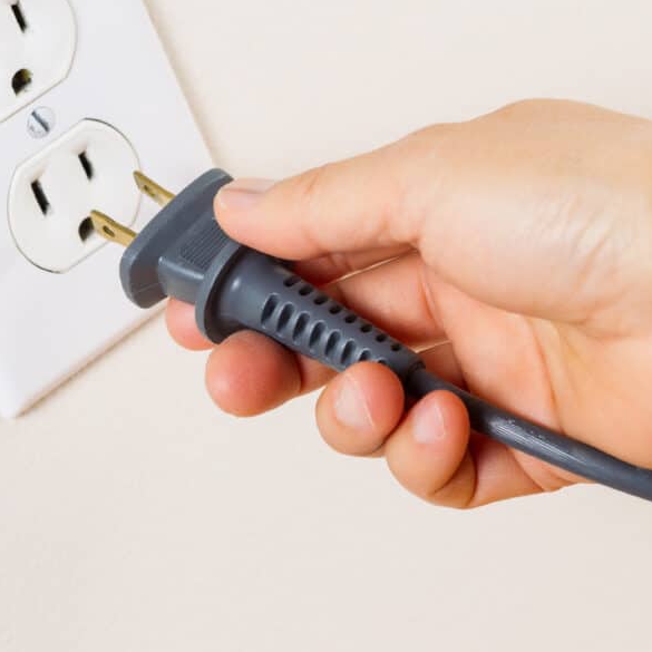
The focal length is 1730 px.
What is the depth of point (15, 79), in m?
0.36
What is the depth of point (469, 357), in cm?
43.6
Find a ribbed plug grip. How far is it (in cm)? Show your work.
Position in the image: (305, 318)
Endpoints: (227, 281), (412, 368)
Size in the image = √((412 − 227)² + (368 − 281)²) = 204 px
Actual size ≈ 4.3 cm
Depth = focal length × actual size ÷ size in the image = 1730 × 4.3 ÷ 204 = 36.5 cm
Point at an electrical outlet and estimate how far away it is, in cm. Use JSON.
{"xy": [6, 46], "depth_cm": 35.4}
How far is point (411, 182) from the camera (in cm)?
37.2
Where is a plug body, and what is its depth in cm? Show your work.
Position in the image: (245, 286)
Endpoints: (140, 232), (410, 373)
Size in the image = √((410 − 140)² + (373 − 232)²) = 305 px
Actual size ≈ 6.4 cm
Depth = focal length × actual size ÷ size in the image = 1730 × 6.4 ÷ 305 = 36.3 cm
